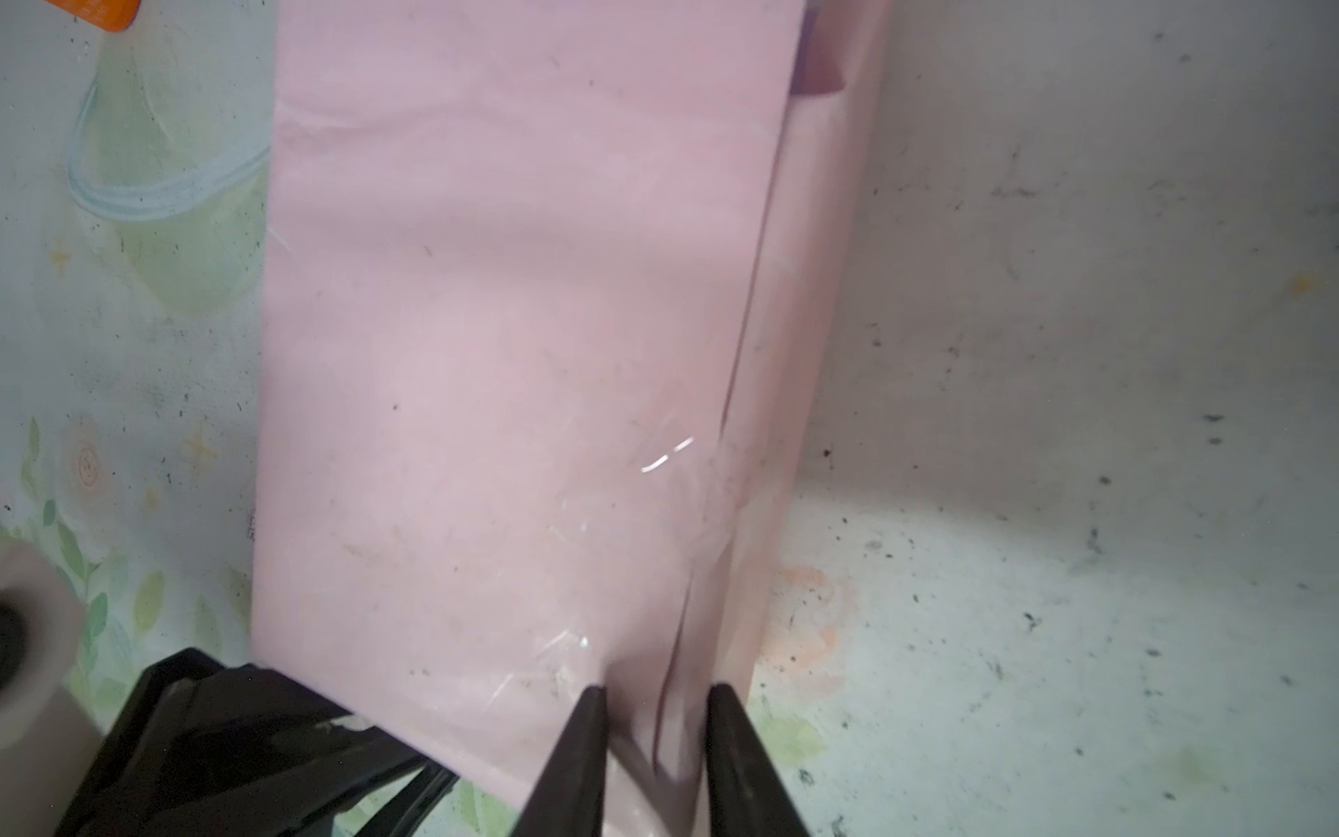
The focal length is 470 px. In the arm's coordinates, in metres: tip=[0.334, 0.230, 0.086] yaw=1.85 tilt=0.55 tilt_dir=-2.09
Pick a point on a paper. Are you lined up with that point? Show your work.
Paper: at (508, 363)
Spot straight below the gripper: (651, 711)
Gap right in the image: about -0.029 m
Gap up in the image: about 0.065 m
Image right, in the arm's axes = (cos(yaw), sin(yaw)) = (cos(1.85), sin(1.85)) = (-0.276, 0.961)
Image up, in the arm's axes = (-sin(yaw), cos(yaw)) = (-0.961, -0.276)
Move = gap right * image right + gap up * image up = -0.029 * (-0.276, 0.961) + 0.065 * (-0.961, -0.276) = (-0.054, -0.046) m
New position = tip + move = (0.334, 0.230) + (-0.054, -0.046) = (0.280, 0.184) m
Distance to move = sqrt((-0.054)^2 + (-0.046)^2) = 0.071 m
Lined up (within 0.02 m)? 0.071 >= 0.02, so no
